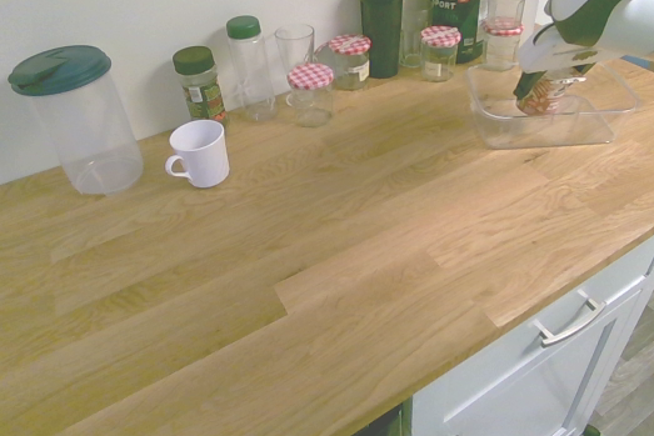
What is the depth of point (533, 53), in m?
0.695
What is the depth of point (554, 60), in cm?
71.5
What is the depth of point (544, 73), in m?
0.757
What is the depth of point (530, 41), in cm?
69.8
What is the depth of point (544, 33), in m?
0.668
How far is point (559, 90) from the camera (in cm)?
84.6
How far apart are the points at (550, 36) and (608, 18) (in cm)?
15.5
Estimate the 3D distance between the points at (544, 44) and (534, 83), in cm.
11.0
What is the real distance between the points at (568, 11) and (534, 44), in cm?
14.9
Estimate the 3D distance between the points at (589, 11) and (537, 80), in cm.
25.9
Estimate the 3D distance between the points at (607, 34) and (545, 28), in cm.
13.3
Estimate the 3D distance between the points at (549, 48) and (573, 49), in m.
0.055
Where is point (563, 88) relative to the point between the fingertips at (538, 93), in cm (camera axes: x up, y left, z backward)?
0.8, -4.0, 0.7
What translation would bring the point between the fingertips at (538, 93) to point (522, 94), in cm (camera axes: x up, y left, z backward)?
-0.5, 3.7, 2.8
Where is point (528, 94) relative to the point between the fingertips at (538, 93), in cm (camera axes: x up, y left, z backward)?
-0.6, 3.0, 3.6
